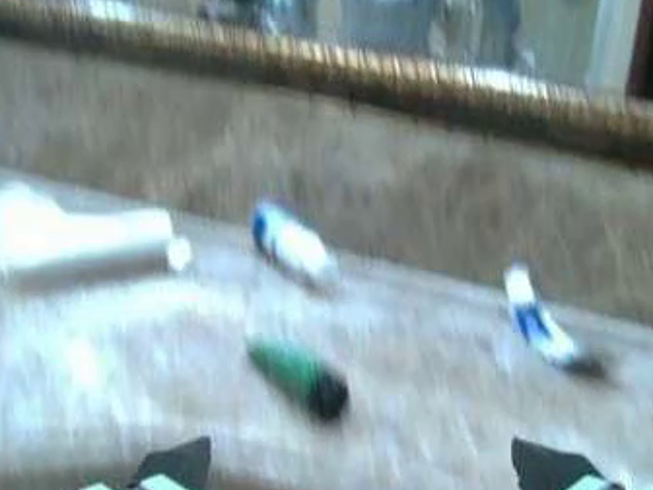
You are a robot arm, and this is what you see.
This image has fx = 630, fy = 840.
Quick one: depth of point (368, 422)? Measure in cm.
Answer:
The camera sees point (368, 422) at a depth of 42.8 cm.
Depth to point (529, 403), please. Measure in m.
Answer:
From the lens, point (529, 403) is about 0.488 m away.
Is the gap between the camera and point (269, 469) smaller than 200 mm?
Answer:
No
